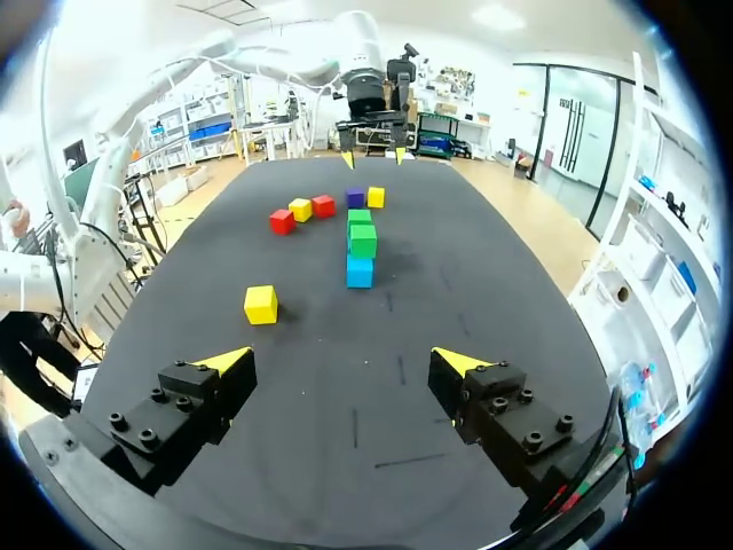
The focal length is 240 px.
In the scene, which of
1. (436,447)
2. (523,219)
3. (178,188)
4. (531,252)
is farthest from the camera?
(178,188)

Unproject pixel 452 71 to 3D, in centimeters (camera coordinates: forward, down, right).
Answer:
(302.1, -355.1, 186.8)

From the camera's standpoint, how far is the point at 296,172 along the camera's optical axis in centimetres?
63.5

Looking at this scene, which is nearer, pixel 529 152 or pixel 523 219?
pixel 523 219

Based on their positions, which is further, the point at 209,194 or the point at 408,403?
the point at 209,194

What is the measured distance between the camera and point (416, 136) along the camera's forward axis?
3.41 m

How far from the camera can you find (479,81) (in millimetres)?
3059

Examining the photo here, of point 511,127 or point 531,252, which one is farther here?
point 511,127

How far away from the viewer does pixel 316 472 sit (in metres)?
0.14

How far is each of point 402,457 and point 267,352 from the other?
0.537 ft

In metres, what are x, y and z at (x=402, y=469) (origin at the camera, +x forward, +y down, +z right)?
(0.140, 0.162, 0.042)

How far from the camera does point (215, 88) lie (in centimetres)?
292.1

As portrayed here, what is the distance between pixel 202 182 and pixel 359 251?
3522mm

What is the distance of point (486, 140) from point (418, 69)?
192.7cm

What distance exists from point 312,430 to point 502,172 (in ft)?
14.73

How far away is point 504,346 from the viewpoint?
0.22 m

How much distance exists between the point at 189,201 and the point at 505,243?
315.3 cm

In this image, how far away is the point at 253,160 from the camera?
10.843 ft

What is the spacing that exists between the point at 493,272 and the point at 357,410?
277 mm

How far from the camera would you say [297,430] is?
16.7cm

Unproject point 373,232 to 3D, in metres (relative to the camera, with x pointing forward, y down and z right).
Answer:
(0.286, -0.041, 0.028)

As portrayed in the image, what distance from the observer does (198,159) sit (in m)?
3.83

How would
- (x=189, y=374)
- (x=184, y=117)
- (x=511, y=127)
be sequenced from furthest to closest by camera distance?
(x=511, y=127)
(x=184, y=117)
(x=189, y=374)
